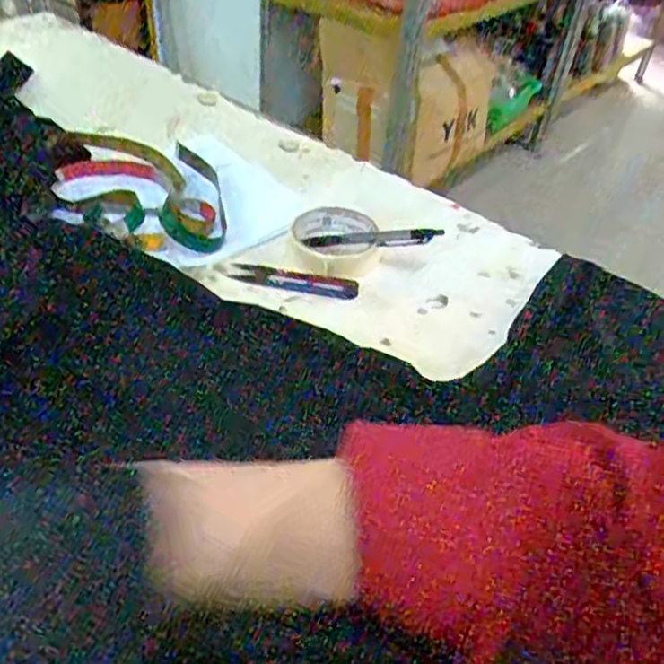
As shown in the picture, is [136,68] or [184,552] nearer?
[184,552]

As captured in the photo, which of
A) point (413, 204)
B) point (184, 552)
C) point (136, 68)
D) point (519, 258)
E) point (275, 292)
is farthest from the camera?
point (136, 68)

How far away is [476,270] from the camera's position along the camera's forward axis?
24.47 inches

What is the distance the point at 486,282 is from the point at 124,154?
1.328 ft

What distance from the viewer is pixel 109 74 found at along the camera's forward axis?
3.500 ft

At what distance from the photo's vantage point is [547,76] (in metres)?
0.300

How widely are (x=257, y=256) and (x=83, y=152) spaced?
267mm

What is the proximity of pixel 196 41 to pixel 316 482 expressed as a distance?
0.816 m

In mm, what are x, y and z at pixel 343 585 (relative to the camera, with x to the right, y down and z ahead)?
(4, 94, 247)

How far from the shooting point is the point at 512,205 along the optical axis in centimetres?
59.4

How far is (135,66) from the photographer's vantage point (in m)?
1.020

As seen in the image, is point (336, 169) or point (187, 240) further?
point (336, 169)

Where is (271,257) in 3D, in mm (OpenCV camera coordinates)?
(-55, -67, 603)

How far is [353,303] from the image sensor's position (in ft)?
1.900

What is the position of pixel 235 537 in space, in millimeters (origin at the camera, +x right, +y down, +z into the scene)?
(-35, 75, 244)

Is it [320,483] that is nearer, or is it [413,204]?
[320,483]

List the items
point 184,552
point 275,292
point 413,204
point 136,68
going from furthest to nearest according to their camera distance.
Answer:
point 136,68
point 413,204
point 275,292
point 184,552

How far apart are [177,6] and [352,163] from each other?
1.192ft

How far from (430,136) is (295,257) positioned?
157 millimetres

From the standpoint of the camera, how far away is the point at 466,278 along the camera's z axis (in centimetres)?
61.0

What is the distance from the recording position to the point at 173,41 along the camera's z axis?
3.123 feet

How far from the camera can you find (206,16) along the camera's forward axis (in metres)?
0.863

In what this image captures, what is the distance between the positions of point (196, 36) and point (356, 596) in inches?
33.38
